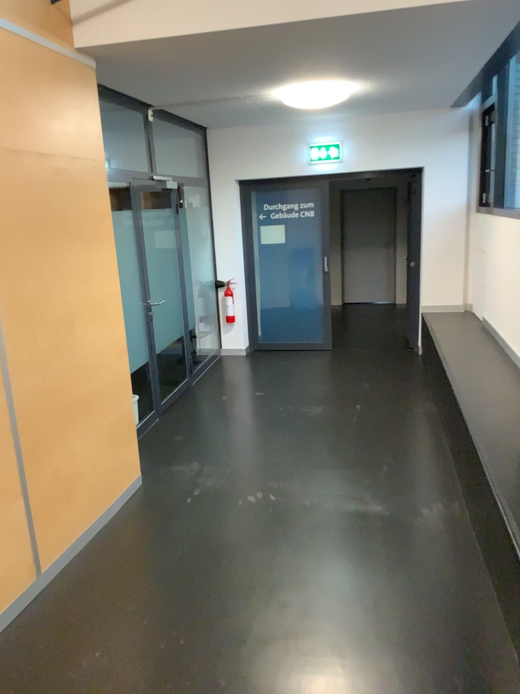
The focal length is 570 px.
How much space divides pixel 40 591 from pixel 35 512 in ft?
1.15

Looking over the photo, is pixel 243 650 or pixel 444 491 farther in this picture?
pixel 444 491

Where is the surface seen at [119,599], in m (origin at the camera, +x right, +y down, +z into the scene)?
(-0.62, 1.16, 2.55)

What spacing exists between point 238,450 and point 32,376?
1.94 m

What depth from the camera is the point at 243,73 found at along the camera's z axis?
11.8 ft

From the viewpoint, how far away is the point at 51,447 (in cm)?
274

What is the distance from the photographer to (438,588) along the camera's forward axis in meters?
2.55

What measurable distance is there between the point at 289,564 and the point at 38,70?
102 inches

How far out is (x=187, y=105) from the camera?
4.77 meters

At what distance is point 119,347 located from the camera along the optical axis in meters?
3.49

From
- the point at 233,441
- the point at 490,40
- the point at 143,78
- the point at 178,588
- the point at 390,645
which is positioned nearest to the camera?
the point at 390,645

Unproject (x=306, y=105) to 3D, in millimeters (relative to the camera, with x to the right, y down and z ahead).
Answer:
(391, -1932, 4734)

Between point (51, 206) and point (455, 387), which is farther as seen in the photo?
point (455, 387)

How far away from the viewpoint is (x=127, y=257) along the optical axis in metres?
4.52

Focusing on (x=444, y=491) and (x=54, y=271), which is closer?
(x=54, y=271)

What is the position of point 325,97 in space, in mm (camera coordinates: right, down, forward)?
(517, -1888, 4469)

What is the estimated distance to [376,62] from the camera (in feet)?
11.7

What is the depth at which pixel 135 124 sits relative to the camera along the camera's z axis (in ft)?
15.1

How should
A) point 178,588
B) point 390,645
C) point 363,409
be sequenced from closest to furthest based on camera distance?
point 390,645, point 178,588, point 363,409

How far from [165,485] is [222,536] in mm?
787

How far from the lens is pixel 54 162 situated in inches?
108

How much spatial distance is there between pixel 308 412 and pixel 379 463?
1113 mm

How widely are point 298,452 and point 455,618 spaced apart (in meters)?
1.88
